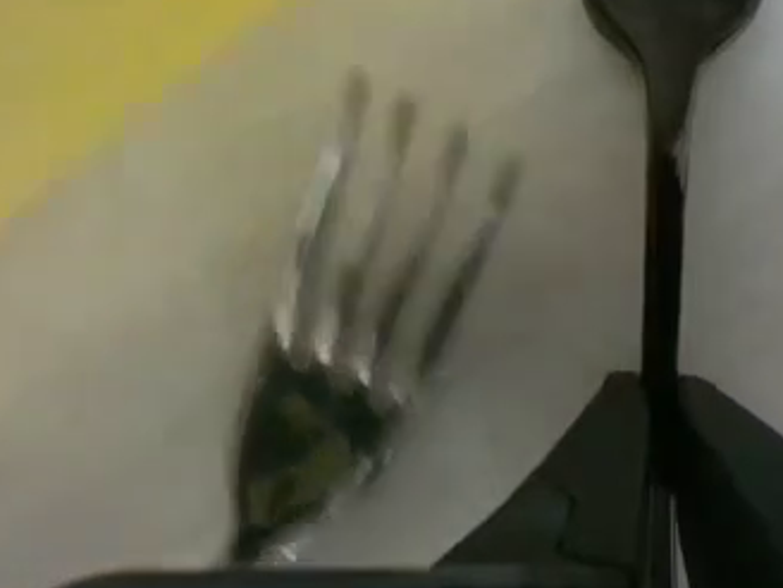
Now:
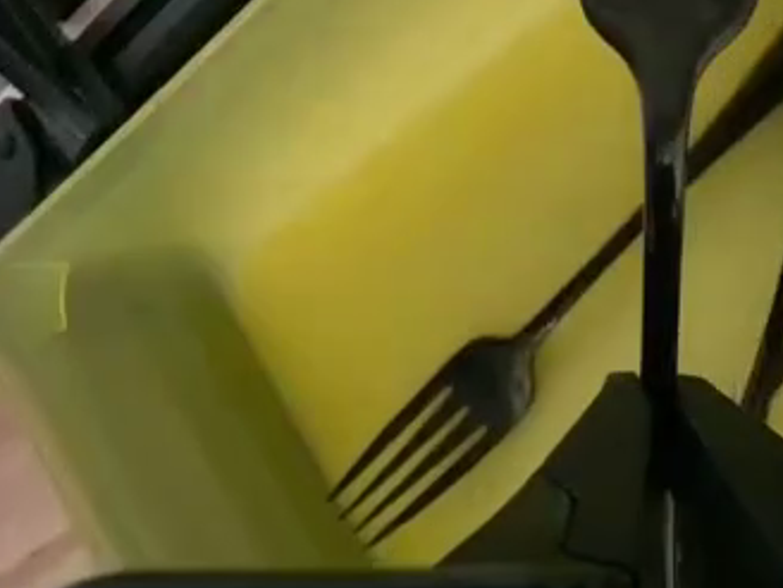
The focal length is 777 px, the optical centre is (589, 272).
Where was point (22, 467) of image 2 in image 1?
out of view
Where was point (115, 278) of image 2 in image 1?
out of view
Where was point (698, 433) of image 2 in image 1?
on the gripper
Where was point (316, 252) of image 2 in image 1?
out of view
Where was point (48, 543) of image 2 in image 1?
out of view
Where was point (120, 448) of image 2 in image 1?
out of view
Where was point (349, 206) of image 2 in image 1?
out of view
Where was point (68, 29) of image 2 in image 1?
out of view
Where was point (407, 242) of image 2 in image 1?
out of view
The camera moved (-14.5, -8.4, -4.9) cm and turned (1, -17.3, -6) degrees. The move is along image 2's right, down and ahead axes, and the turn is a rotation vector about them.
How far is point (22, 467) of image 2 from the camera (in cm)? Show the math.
Match in image 1: out of view, so can't triangulate
Depth ≈ 28.9 cm
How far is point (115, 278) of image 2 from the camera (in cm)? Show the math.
Match in image 1: out of view, so can't triangulate
Depth ≈ 21.3 cm
